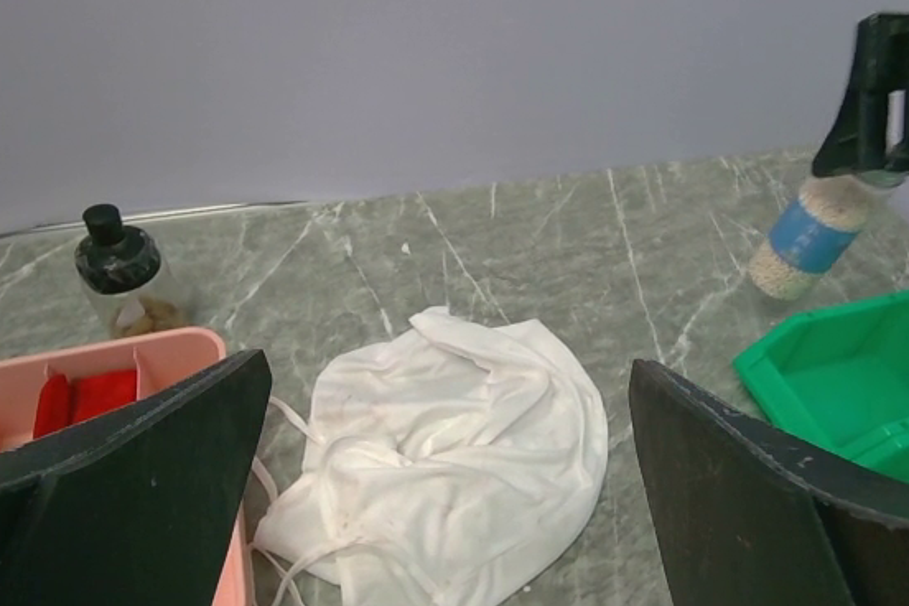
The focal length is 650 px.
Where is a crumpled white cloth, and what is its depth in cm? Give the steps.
Pixel: (445, 471)
Endpoints: (294, 562), (585, 371)
Size in the image = sqrt((585 - 294)^2 + (562 - 371)^2) = 348 px
Actual size: about 27.7 cm
Depth = focal length * actual size / size in the image = 650 * 27.7 / 348 = 51.7 cm
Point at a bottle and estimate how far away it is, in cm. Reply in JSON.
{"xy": [804, 241], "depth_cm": 53.7}
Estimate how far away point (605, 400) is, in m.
0.566
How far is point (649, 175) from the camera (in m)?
0.798
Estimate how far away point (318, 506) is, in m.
0.456
